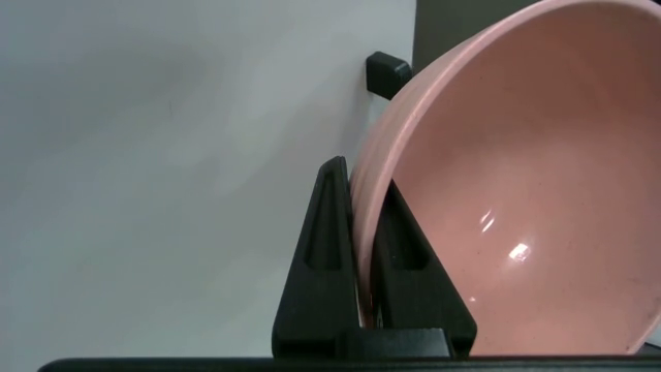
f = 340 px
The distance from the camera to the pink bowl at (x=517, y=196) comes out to 15.6 cm.
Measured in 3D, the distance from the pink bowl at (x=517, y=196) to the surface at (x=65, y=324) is 19.6 cm.
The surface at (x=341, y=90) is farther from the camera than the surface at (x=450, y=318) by 10.9 cm.
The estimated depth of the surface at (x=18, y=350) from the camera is 11.6 cm.
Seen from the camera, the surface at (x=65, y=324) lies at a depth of 12.4 cm.
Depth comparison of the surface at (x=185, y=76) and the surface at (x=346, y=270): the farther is the surface at (x=185, y=76).
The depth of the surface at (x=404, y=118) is 8.5 cm.
